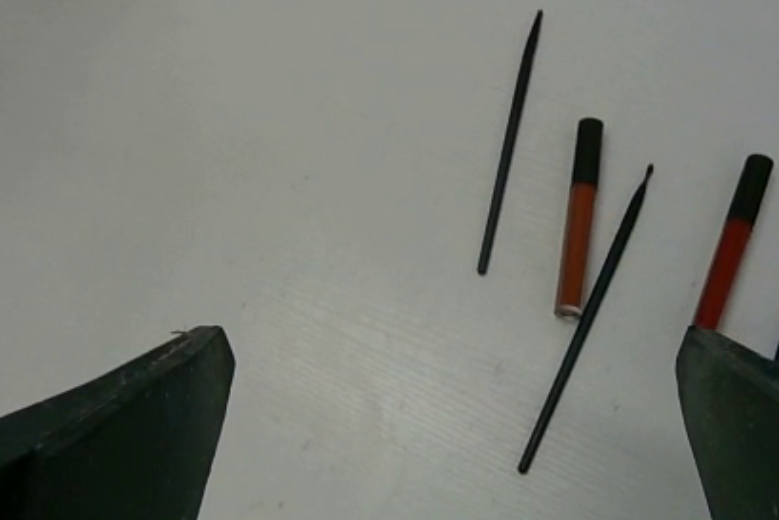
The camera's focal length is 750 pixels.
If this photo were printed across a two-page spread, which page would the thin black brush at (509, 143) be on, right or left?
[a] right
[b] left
[a] right
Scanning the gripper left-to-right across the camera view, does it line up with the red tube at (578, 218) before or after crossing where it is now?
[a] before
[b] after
[b] after
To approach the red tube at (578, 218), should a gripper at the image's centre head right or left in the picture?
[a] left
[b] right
[b] right
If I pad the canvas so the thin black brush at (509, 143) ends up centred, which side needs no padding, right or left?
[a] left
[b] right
[a] left
